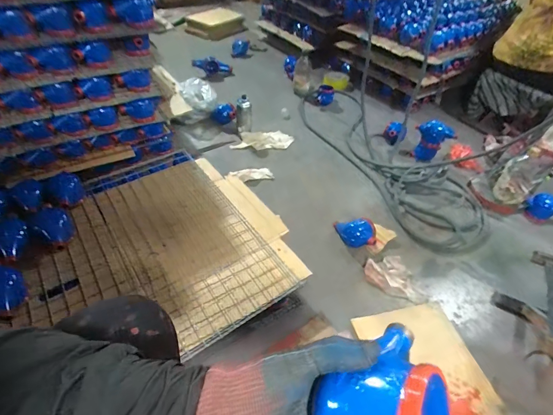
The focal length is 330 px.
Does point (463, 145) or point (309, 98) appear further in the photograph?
point (309, 98)

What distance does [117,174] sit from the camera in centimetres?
107.7

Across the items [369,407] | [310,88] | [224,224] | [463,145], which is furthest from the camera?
[310,88]

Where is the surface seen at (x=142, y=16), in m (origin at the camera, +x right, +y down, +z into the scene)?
(-0.376, -0.534, 0.924)

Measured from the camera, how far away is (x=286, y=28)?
195.3cm

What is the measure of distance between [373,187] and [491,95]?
0.823m

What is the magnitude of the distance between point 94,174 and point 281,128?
0.823 metres

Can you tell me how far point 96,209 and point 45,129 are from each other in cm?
26.8

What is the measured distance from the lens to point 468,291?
0.960 metres

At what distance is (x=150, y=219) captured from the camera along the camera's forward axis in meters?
0.948

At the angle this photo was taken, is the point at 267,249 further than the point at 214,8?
No

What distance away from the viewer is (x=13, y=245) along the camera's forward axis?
80.7 centimetres

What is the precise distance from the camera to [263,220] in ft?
3.215

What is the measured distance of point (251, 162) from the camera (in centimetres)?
137.0

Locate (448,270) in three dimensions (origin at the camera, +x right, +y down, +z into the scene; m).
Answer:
(0.523, 0.194, 1.007)

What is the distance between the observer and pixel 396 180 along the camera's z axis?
1.293m

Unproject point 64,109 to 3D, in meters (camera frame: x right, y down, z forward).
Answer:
(-0.613, -0.283, 0.953)

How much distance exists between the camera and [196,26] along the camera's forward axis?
6.735 ft

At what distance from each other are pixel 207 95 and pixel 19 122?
70.2cm

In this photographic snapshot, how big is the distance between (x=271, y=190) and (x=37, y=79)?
30.43 inches

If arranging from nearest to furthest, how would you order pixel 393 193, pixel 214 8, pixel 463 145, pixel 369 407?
1. pixel 369 407
2. pixel 393 193
3. pixel 463 145
4. pixel 214 8

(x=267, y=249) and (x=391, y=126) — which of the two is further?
(x=391, y=126)

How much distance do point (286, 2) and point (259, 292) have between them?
1693mm
